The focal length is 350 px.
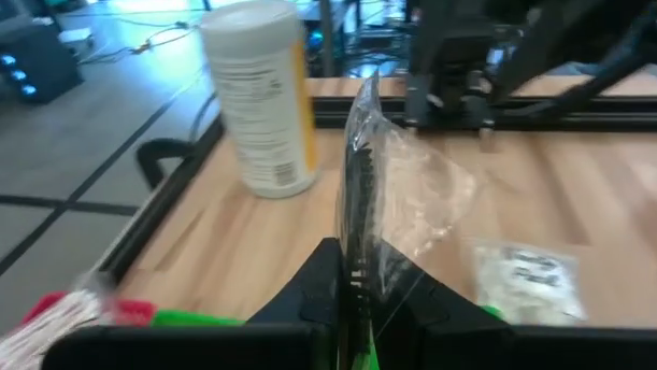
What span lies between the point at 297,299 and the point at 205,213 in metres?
0.407

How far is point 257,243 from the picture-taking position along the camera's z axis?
397mm

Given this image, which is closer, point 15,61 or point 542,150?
point 542,150

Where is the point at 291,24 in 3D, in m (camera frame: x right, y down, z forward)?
(-0.036, -0.158, 0.343)

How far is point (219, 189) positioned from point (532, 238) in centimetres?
38.5

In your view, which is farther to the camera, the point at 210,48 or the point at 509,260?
the point at 210,48

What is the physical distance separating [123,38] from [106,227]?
294.3 centimetres

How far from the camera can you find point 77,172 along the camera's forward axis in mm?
2044

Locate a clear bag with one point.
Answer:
(382, 209)

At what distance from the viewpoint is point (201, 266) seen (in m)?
0.380

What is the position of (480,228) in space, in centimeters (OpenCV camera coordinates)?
(16.8, 4.8, 38.5)

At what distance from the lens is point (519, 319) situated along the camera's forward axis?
11.23 inches

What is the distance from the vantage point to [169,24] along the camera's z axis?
12.845ft

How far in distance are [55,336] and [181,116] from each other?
241.4cm

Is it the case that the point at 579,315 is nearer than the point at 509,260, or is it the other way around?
the point at 579,315

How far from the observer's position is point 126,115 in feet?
8.352

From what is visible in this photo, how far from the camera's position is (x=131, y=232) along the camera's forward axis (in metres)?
0.406

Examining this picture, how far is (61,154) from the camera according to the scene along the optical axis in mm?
2224
